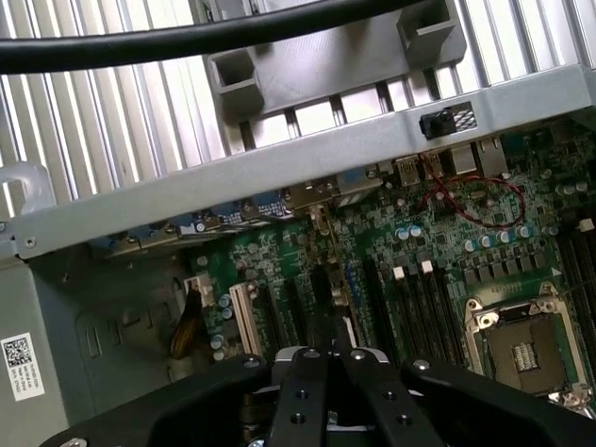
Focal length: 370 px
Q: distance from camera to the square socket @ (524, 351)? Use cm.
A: 27.2 centimeters
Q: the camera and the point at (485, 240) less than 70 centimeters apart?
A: yes
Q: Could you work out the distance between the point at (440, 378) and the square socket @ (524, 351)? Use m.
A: 0.225 meters
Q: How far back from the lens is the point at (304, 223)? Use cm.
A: 29.0 centimeters
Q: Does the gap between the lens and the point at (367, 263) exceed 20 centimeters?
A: yes
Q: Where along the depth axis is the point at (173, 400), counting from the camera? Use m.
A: 0.087 meters
